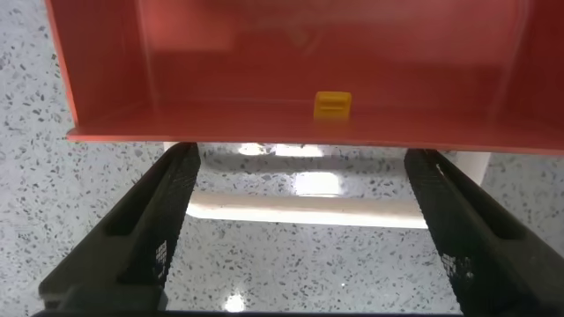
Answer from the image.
distance from camera to the grey counter near (53, 105)? No need to be exact. Use a full sentence.
=> The distance between the lens and the grey counter near (53, 105) is 168 mm.
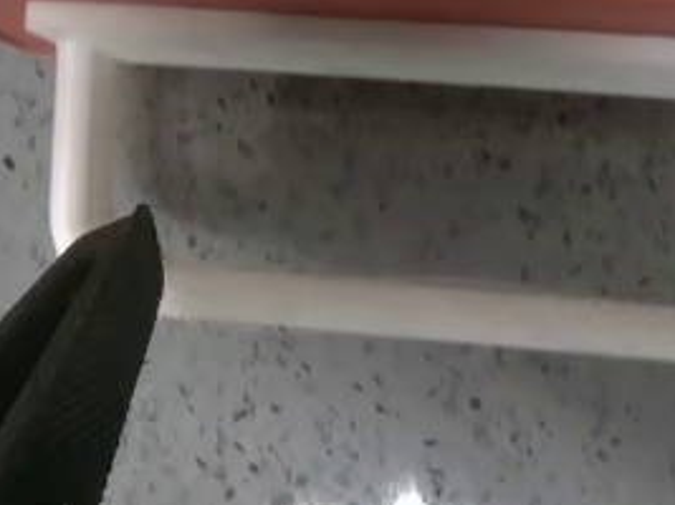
distance from camera to the spot at (514, 246)? No need to be exact. Use a full sentence.
=> The distance between the lens and the spot at (514, 246) is 189 mm.
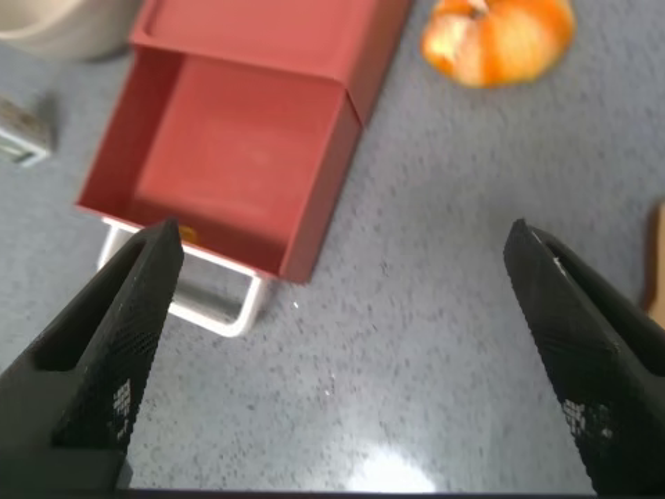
distance from camera to the spot at (653, 241)? No need to be exact. Use a full sentence.
=> The distance between the lens and the spot at (653, 241) is 301 mm.
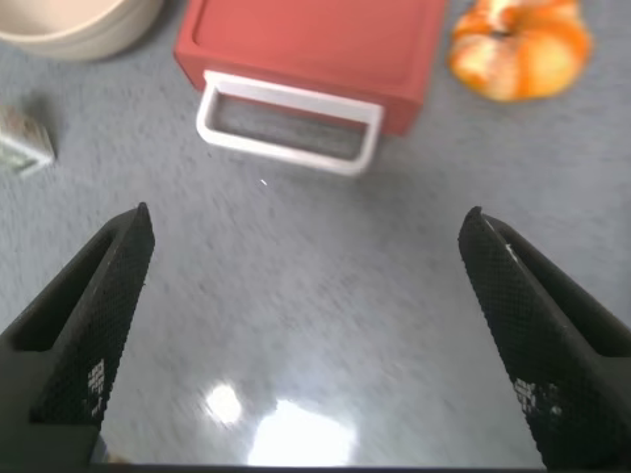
distance from camera to the small orange pumpkin near (517, 50)? No need to be exact. Use a full sentence.
=> The distance between the lens and the small orange pumpkin near (517, 50) is 364 mm.
